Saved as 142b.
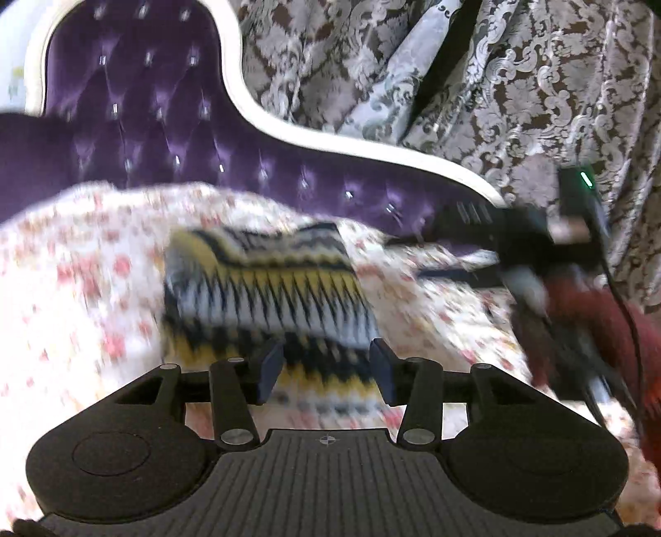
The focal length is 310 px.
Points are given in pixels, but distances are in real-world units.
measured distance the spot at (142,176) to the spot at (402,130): 588 millimetres
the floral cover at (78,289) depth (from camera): 223 millimetres
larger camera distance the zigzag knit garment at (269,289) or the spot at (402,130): the spot at (402,130)
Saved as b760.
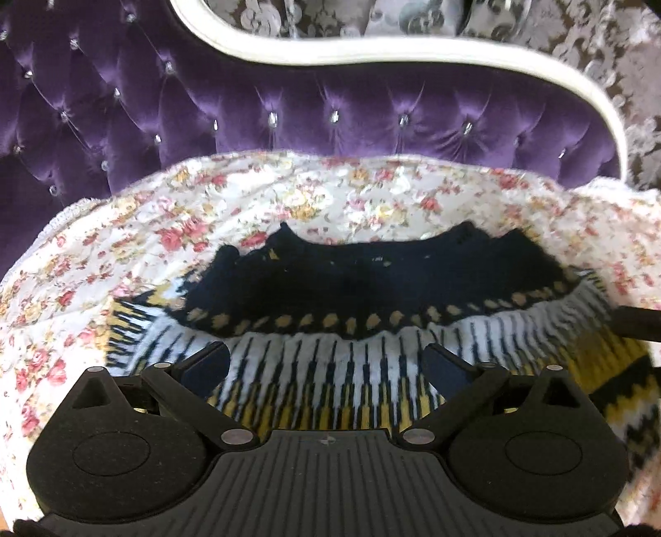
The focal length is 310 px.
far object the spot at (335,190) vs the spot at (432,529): the spot at (335,190)
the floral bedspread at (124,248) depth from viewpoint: 287 millimetres
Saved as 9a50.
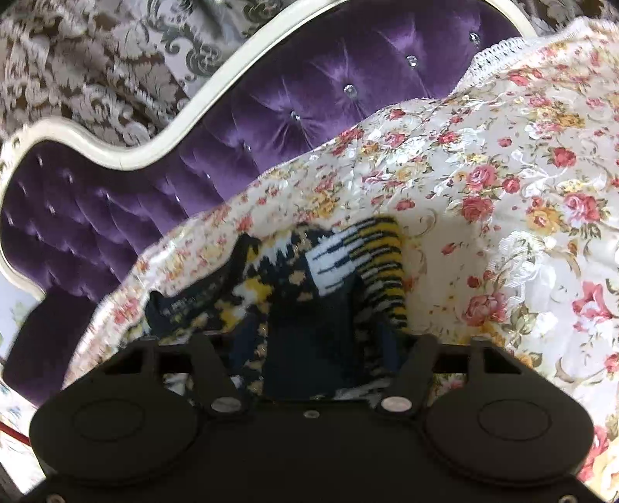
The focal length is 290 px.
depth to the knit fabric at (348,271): 178 millimetres
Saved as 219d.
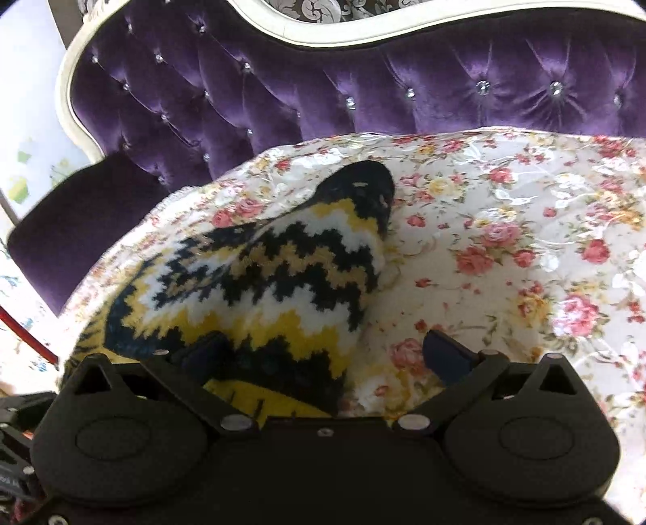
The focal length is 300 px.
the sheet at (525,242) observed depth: 165 millimetres
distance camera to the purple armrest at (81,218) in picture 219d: 430 millimetres
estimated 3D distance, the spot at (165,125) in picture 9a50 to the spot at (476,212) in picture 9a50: 575 millimetres
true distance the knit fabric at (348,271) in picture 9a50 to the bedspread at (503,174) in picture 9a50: 134 millimetres
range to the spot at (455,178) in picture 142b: 678 millimetres
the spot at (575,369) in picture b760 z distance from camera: 150 millimetres
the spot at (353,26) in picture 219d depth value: 338 millimetres
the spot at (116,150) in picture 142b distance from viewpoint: 487 millimetres
